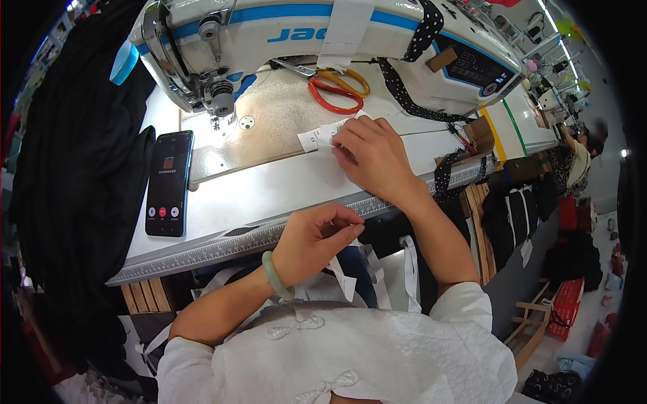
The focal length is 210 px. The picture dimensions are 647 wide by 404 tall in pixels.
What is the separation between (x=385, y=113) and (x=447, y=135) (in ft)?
0.490

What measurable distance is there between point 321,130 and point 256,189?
0.428 feet

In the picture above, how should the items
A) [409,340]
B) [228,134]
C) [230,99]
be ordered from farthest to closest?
[228,134] > [409,340] > [230,99]

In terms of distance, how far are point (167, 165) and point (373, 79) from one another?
39.2cm

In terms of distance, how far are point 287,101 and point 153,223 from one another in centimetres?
28.3

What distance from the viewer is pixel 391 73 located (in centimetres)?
27.6

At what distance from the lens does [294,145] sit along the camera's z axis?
0.297 metres

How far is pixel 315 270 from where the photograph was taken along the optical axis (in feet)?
0.754

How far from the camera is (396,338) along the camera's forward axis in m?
0.209

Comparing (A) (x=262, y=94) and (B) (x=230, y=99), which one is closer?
(B) (x=230, y=99)

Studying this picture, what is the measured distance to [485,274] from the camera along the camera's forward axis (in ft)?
2.155

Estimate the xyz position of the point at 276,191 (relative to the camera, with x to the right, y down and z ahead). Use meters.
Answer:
(-0.054, -0.022, 0.285)

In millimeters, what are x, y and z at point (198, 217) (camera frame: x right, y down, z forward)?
(-164, 14, 260)

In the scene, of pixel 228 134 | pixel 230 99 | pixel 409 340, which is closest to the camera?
pixel 230 99

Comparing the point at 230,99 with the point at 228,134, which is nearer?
the point at 230,99

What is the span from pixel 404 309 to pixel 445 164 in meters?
0.532

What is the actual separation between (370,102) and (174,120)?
346 mm

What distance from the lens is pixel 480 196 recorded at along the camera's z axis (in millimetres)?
715

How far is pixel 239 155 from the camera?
0.282m

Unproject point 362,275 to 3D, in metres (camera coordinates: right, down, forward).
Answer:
(0.116, 0.168, 0.493)

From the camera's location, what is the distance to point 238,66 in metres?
0.150

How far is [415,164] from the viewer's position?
0.326 meters
